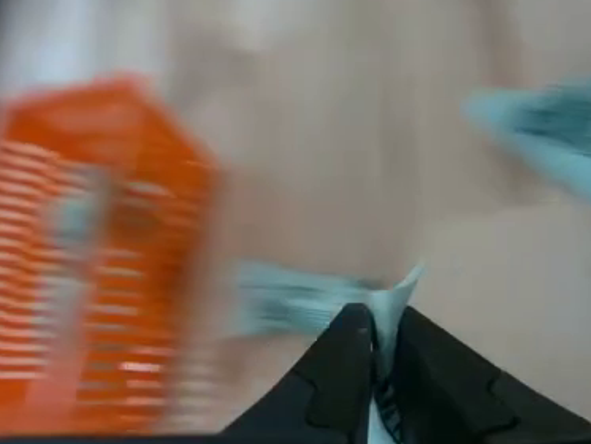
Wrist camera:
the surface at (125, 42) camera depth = 0.327 meters
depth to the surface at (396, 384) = 0.090 meters
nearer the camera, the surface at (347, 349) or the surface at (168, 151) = the surface at (347, 349)
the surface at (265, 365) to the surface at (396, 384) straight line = 0.116 meters
